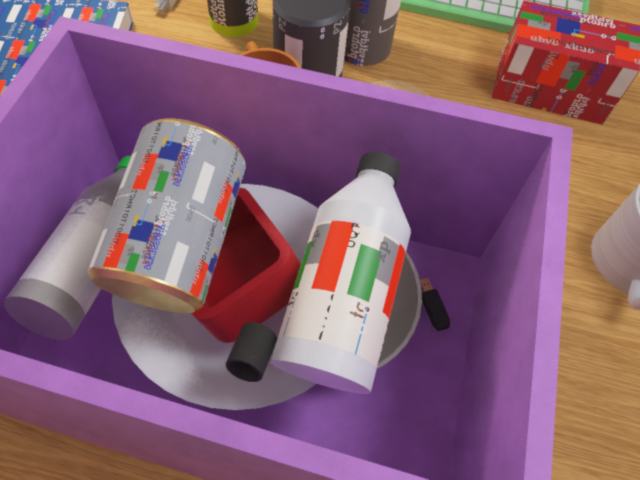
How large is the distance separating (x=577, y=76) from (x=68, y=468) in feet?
1.901

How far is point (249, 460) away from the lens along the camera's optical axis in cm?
30.3

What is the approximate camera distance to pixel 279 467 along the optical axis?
0.295m

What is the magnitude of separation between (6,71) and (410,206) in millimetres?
439

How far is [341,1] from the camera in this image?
55.0 cm

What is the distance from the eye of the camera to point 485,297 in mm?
475

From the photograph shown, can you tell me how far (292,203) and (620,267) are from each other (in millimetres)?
289

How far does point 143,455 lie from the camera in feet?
1.359

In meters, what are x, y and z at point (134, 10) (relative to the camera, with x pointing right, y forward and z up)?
(-0.223, 0.694, 0.276)

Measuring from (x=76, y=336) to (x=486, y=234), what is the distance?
0.357 metres

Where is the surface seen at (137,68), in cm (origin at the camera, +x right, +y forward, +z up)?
(-14.0, 44.3, 13.2)

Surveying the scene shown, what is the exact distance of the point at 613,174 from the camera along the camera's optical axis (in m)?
0.602

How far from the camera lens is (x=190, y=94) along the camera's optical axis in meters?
0.453

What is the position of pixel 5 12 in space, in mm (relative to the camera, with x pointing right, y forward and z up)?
(-352, 641, 255)

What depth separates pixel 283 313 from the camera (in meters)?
0.455

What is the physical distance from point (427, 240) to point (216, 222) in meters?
0.238

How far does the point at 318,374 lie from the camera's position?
0.360m

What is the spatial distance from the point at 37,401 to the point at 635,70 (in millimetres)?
580
